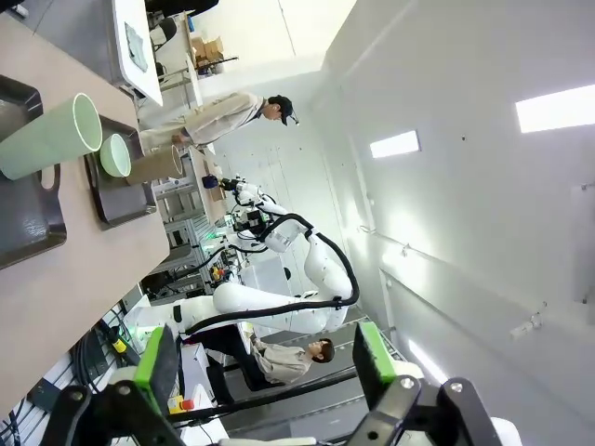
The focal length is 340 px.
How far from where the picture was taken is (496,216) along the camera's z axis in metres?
1.898

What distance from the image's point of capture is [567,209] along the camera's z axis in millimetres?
1287

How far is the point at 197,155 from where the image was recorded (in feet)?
8.340

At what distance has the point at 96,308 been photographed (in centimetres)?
57.4

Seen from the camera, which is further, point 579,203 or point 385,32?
point 385,32

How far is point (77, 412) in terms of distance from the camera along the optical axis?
78mm

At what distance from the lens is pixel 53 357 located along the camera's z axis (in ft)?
1.300

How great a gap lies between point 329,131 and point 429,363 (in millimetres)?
3493

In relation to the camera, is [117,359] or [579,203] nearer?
[117,359]

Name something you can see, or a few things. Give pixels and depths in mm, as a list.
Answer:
- pale green cup (46,139): 349 mm

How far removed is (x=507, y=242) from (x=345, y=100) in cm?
289.2

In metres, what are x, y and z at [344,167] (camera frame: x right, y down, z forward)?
(0.774, -0.890, 4.733)

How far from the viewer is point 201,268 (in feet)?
8.079

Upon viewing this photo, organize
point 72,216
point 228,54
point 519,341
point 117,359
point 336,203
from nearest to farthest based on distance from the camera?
point 72,216
point 117,359
point 519,341
point 228,54
point 336,203

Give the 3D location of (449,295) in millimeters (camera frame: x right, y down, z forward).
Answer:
(1389, 568, 2692)

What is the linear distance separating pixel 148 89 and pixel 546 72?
191.3cm

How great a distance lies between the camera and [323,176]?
547.7 centimetres

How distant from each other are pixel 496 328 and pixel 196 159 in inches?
102.43
